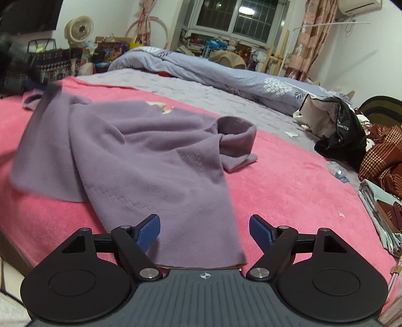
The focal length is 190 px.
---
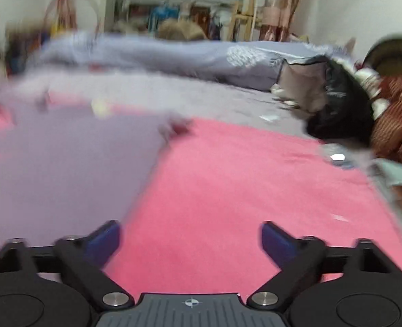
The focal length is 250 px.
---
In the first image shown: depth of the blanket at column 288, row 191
320 millimetres
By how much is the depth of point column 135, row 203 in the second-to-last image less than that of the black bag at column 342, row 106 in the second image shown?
418 millimetres
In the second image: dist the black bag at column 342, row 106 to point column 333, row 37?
1801 millimetres
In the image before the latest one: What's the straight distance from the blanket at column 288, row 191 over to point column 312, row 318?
311 millimetres
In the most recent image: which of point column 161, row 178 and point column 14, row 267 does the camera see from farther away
Point column 161, row 178
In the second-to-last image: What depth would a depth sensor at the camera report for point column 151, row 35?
2050 millimetres
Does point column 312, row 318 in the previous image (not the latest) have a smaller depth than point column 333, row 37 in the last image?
Yes
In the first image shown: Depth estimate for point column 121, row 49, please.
1697 millimetres
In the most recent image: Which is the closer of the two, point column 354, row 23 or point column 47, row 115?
Point column 47, row 115
